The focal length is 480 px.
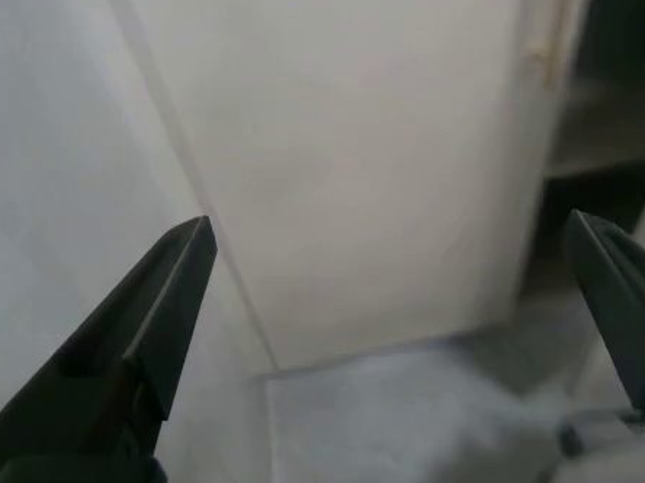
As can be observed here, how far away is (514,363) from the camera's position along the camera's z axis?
2.766 ft

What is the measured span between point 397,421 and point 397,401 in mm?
35

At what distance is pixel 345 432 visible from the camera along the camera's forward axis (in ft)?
2.623

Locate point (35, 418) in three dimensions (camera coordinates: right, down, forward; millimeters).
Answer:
(-42, 26, 72)

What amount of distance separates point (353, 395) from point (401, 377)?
0.093 metres

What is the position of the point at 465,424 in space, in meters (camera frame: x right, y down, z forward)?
(0.246, 0.314, 0.790)

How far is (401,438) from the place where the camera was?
785 mm

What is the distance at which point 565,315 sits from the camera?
88.5cm

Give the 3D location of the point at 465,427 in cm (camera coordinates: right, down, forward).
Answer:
(24.5, 31.8, 78.6)

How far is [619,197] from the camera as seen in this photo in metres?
0.617

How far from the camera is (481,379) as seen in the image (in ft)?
2.732

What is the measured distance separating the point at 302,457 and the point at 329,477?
0.054m

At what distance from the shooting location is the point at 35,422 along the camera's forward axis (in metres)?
0.071

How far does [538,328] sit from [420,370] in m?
0.245

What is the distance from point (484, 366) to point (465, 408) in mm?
89

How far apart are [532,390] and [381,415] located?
274 millimetres

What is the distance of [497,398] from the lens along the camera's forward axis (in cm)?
81.1

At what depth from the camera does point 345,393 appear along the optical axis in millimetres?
840
